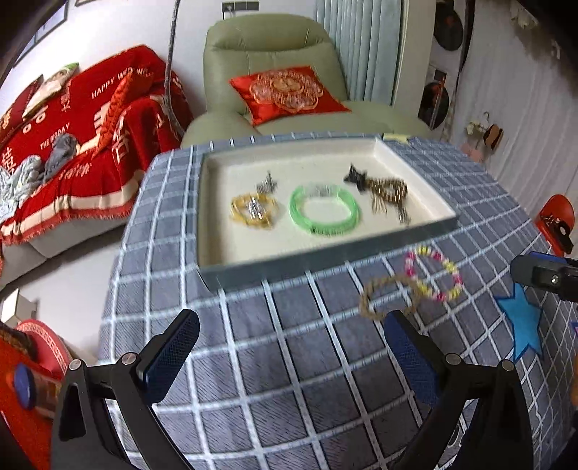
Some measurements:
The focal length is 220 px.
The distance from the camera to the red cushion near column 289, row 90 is 75.1 centimetres.
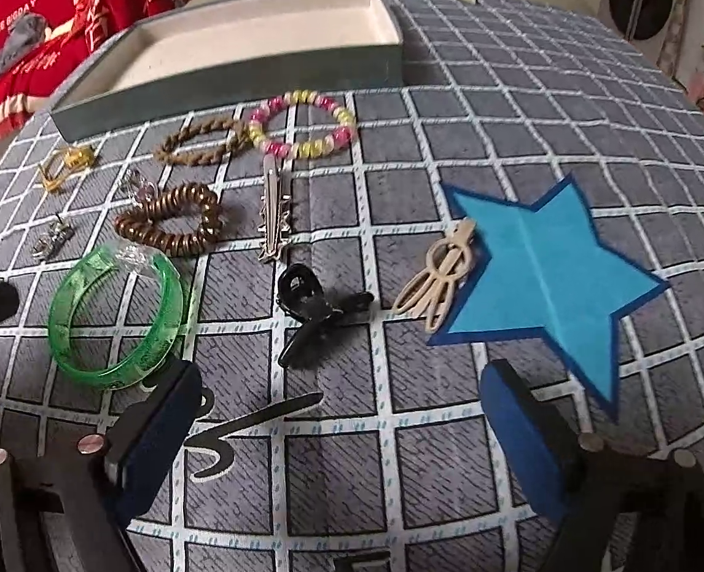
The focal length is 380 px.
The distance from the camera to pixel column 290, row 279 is 13.9 centimetres.
